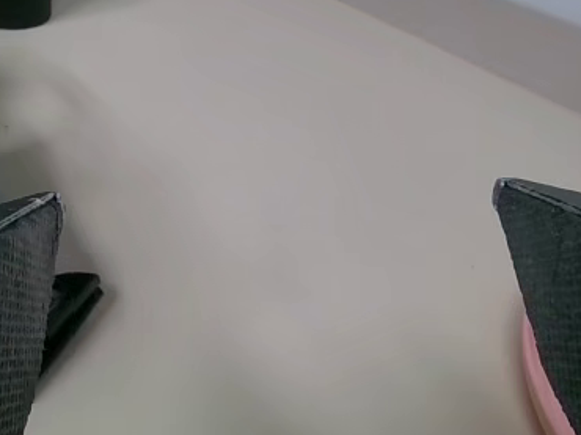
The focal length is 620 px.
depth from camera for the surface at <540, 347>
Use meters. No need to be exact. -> It's 0.09m away.
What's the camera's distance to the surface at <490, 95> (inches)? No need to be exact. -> It's roughly 18in from the lens.
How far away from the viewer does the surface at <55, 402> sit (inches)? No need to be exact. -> It's 8in away.
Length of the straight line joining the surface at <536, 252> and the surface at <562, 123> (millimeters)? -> Estimated: 397mm.
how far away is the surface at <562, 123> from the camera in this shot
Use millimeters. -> Somewhere near 453mm.
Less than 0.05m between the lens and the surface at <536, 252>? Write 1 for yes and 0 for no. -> 0
